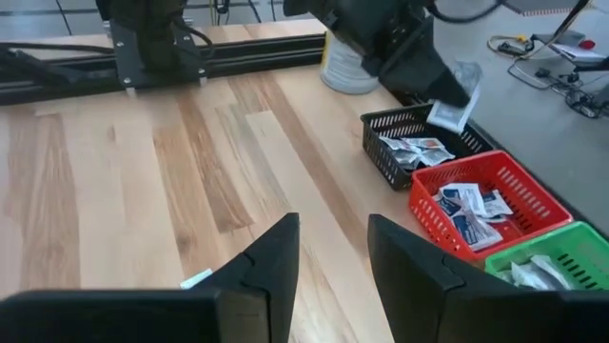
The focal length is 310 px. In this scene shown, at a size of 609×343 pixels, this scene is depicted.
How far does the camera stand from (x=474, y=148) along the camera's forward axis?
43.6cm

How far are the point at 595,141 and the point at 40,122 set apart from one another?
9.523 ft

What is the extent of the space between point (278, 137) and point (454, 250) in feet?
0.88

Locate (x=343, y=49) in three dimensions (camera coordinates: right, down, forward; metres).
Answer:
(0.060, -0.195, 0.490)

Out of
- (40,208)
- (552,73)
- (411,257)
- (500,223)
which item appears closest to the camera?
(411,257)

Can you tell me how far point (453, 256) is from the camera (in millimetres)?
74

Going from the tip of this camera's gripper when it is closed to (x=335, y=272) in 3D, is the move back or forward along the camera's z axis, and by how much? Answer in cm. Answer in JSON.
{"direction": "forward", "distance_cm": 21.8}

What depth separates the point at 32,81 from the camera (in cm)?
42.3

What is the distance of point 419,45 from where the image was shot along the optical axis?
0.26m

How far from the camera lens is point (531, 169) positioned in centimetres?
183.1

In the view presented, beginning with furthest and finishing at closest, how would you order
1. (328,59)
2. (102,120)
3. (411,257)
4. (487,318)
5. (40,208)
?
1. (328,59)
2. (102,120)
3. (40,208)
4. (411,257)
5. (487,318)

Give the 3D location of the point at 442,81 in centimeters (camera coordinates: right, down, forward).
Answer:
(11.8, -7.9, 26.9)

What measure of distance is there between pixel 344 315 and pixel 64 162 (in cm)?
36.9

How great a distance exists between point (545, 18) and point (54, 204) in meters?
4.58

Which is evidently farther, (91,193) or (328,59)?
(328,59)

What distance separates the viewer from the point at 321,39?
60.9 cm

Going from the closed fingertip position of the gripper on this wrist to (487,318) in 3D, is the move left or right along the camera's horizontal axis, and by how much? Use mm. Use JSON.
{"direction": "right", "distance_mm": 18}

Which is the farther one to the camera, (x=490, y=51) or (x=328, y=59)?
(x=490, y=51)

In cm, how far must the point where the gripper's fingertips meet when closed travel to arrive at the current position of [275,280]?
4.7

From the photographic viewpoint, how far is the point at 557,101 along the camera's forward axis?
2.41 meters

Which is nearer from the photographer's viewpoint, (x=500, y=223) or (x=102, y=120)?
(x=500, y=223)

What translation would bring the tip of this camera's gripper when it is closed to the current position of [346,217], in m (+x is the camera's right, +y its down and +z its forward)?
(0.039, 0.036, 0.266)

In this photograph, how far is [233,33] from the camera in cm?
62.0

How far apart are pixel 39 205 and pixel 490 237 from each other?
49.4 cm

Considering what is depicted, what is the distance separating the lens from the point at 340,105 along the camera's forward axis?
0.52 metres

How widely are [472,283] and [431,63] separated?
0.25 m

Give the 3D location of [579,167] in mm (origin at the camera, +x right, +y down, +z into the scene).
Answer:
(1692, -32, 1908)
